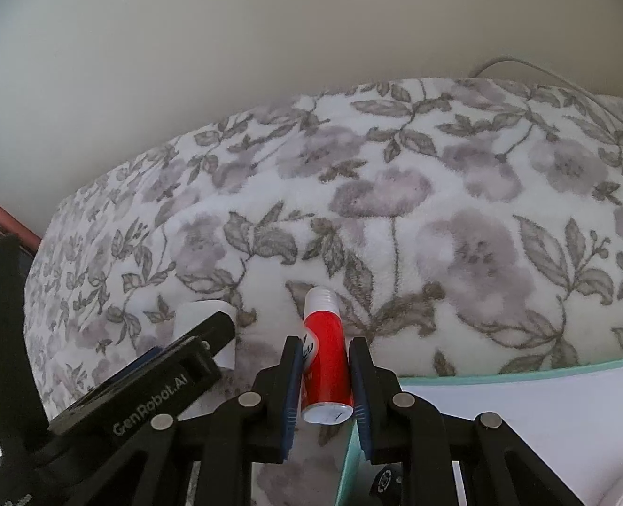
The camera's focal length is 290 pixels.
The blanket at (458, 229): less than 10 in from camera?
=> Yes
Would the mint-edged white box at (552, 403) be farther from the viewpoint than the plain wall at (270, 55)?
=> No
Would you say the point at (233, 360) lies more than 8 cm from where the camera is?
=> Yes
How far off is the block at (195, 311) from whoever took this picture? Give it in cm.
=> 17.3 cm
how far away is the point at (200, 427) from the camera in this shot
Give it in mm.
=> 68 mm
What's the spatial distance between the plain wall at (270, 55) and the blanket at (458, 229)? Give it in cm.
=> 28.8 cm
